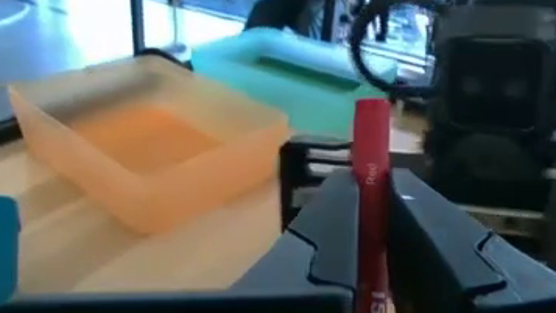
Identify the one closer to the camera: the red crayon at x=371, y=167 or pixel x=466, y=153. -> the red crayon at x=371, y=167
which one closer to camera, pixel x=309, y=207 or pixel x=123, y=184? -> pixel x=309, y=207
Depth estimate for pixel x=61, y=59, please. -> 132.6 inches
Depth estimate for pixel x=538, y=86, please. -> 7.7 inches
